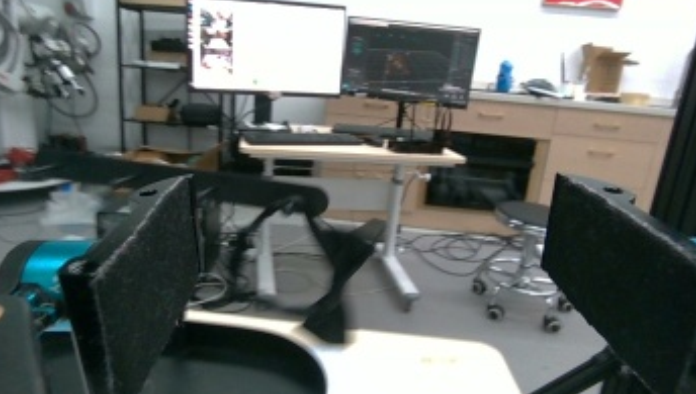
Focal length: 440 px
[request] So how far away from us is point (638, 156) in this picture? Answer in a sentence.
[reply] That's 2.44 meters.
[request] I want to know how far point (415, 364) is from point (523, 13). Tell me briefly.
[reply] About 2.82 meters apart.
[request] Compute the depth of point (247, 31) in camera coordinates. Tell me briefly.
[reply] Roughly 1.62 meters.
